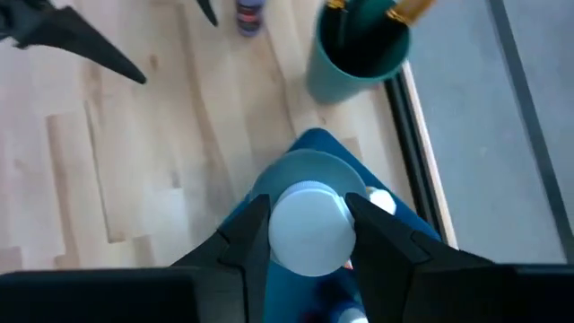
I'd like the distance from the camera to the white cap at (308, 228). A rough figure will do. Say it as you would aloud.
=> nine centimetres
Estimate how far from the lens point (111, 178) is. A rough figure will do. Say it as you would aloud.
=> thirty-three centimetres
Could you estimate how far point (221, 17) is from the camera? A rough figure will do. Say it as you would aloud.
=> thirty-six centimetres
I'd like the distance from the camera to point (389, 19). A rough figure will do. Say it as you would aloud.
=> twenty-six centimetres
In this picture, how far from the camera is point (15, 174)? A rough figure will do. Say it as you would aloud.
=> thirty-two centimetres
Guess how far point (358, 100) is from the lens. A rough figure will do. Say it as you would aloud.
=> thirty-seven centimetres
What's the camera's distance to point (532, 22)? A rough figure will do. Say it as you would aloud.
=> one hundred forty-one centimetres
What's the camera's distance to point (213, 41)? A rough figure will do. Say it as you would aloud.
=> thirty-six centimetres
